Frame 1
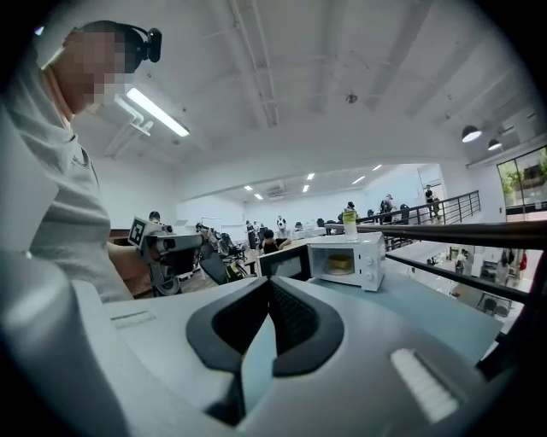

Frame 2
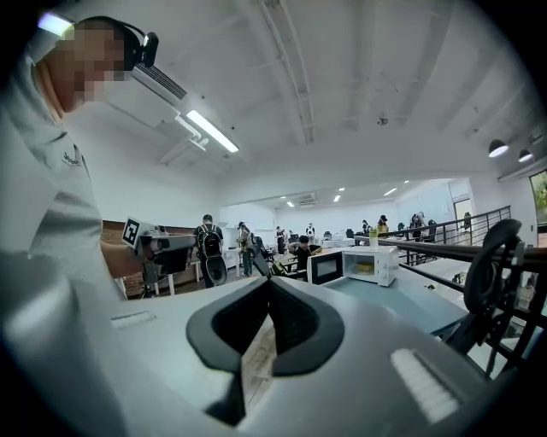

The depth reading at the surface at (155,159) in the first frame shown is 2.57 m.
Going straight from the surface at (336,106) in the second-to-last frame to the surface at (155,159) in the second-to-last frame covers 4.74 m.
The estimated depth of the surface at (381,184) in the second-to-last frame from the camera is 4.92 m.
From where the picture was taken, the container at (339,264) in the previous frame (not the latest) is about 0.80 m away.
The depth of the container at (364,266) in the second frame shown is 1.00 m.
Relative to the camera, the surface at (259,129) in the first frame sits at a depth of 2.87 m.
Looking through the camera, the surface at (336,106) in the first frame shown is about 2.35 m away.
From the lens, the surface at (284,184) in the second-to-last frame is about 5.26 m away.
